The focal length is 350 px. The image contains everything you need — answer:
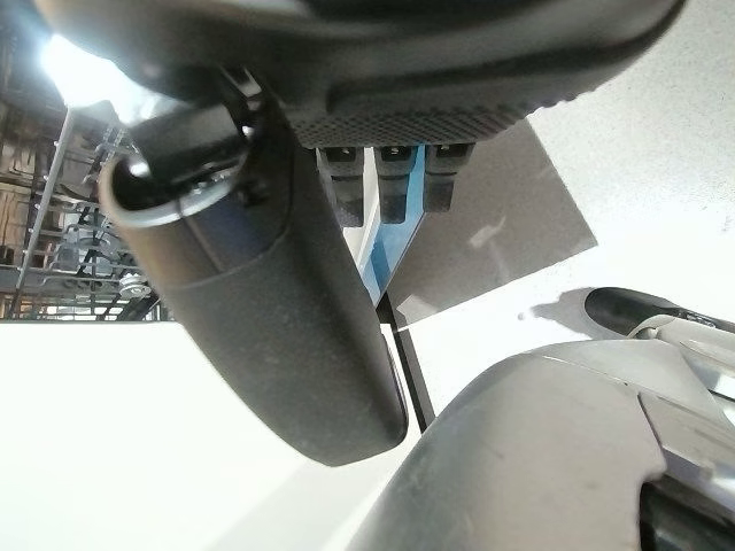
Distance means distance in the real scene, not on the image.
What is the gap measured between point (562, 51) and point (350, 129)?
0.040 metres

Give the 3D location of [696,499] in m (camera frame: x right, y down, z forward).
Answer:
(0.071, 0.046, 0.074)

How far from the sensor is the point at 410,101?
62 mm

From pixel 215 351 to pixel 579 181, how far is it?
2.307ft

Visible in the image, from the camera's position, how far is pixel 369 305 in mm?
76

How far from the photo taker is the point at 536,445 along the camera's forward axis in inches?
3.12

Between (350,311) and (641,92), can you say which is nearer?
(350,311)

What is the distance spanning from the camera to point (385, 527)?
0.069 m

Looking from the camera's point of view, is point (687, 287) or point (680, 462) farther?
point (687, 287)

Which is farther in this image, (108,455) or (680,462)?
(108,455)

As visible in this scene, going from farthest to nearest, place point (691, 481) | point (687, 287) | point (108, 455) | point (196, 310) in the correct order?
point (687, 287) → point (108, 455) → point (691, 481) → point (196, 310)

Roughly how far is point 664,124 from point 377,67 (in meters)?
0.716

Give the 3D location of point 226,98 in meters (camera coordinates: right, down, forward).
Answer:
(-0.020, -0.026, 0.049)

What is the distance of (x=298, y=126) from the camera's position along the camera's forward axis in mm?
73

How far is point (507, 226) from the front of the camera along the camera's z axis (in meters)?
0.683

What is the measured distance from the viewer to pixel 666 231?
54.0cm

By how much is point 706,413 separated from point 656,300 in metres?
0.496

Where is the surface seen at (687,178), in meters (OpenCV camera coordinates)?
(0.487, -0.165, 0.529)

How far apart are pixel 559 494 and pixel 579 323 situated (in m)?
0.621

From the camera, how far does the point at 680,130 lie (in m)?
0.535

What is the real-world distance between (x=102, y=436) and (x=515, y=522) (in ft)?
1.395

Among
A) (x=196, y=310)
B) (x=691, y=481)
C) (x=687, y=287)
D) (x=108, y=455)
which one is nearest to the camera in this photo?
(x=196, y=310)

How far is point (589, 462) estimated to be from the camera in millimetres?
79
